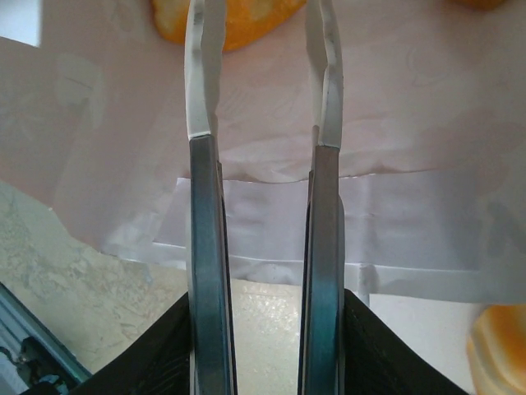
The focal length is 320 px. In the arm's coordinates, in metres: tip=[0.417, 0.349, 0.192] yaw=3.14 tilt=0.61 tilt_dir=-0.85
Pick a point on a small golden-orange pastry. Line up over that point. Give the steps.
Small golden-orange pastry: at (497, 336)
Going straight down, the gripper lands at: (268, 305)
Offset right in the picture ≈ 0.081 m
Offset up in the picture ≈ -0.054 m
Picture right, in the arm's axes = (cos(yaw), sin(yaw)) = (cos(3.14), sin(3.14)) = (-1.000, 0.002)
Picture up, in the arm's axes = (-sin(yaw), cos(yaw)) = (-0.002, -1.000)
Move = offset right * picture right + offset up * picture up = 0.081 * (-1.000, 0.002) + (-0.054) * (-0.002, -1.000) = (-0.081, 0.054) m
Goal = tip + move = (0.417, 0.349) + (-0.081, 0.054) = (0.336, 0.403) m
Distance to move = sqrt((-0.081)^2 + 0.054^2) = 0.097 m
Lined up to begin with (within 0.02 m)? 0.097 >= 0.02, so no
